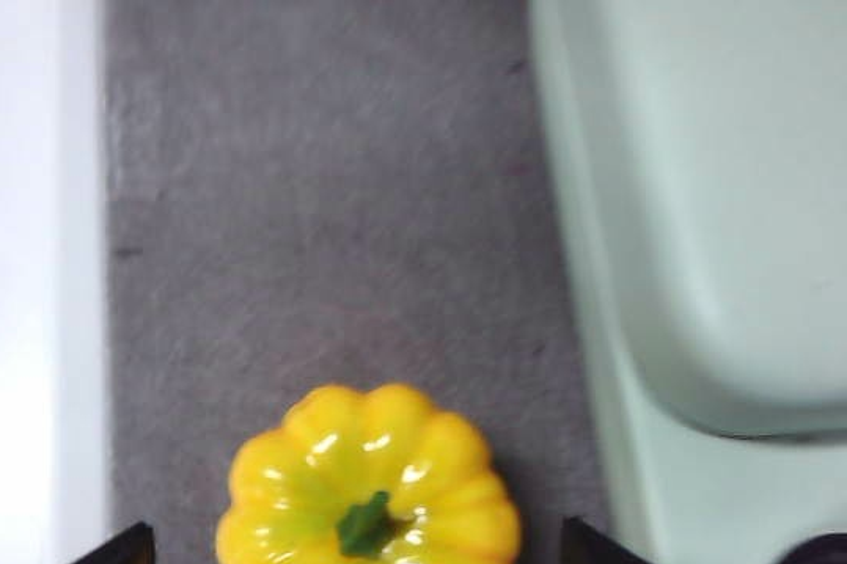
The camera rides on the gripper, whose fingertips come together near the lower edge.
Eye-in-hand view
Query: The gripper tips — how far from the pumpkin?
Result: ~1.7 inches.
